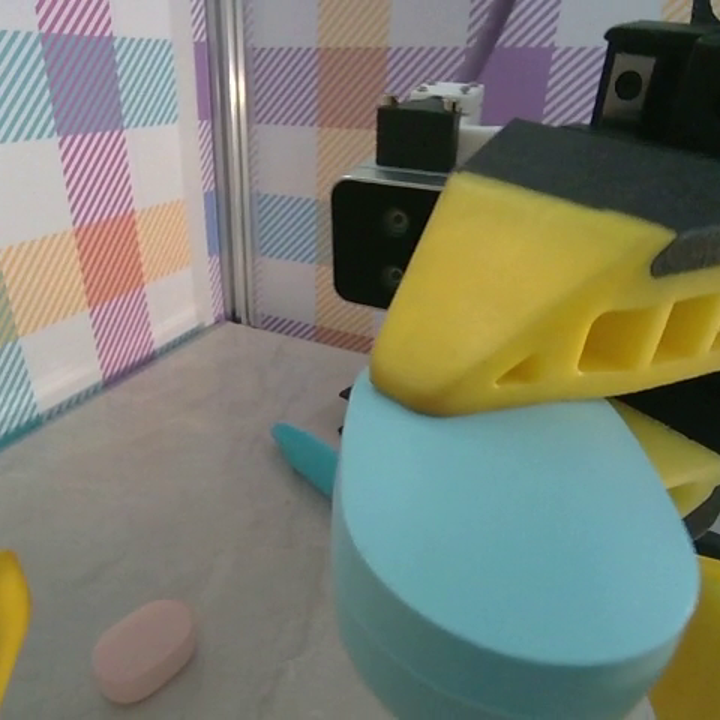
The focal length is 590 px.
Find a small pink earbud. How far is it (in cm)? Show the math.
Location: (144, 650)
Edge pixels: (123, 619), (168, 681)
Apparent size = √((168 - 123)² + (681 - 619)²) = 77 px
Real size ≈ 4.4 cm
Distance from the camera = focal length · real size / apparent size = 590 · 4.4 / 77 = 33.7 cm
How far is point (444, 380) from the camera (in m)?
0.078
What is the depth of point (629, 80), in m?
0.122
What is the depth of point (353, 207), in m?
0.172
